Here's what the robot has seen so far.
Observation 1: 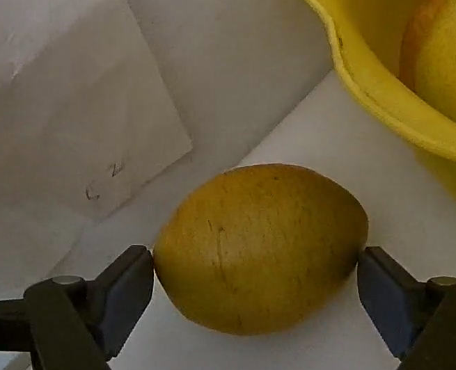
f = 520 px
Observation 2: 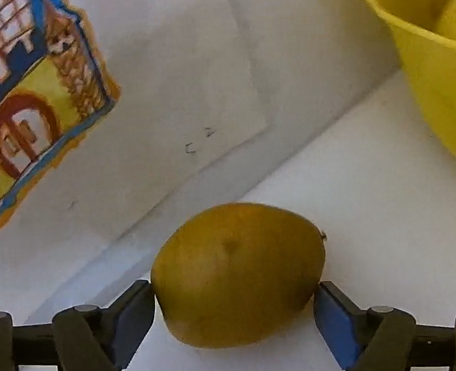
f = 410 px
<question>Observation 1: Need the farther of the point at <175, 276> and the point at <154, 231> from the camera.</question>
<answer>I think the point at <154, 231>.</answer>
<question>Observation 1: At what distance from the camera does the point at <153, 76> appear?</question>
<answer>Looks like 161 mm.</answer>
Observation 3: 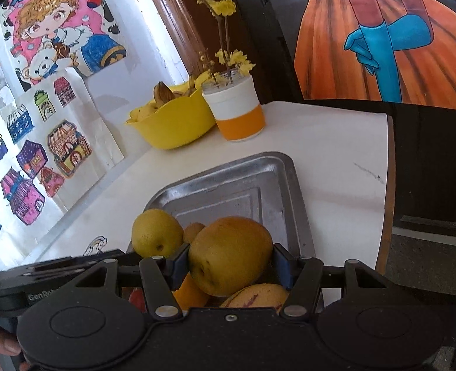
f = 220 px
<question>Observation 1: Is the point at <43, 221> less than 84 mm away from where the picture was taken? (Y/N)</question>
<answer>N</answer>
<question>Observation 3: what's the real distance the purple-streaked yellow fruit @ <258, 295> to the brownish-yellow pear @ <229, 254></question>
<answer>Close to 26 mm.</answer>
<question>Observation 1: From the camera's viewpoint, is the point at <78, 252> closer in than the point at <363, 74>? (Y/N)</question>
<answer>N</answer>
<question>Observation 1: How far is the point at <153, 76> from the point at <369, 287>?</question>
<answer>Best guess: 92 mm.</answer>
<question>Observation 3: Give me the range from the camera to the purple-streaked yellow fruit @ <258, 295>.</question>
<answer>Depth: 94 mm.</answer>
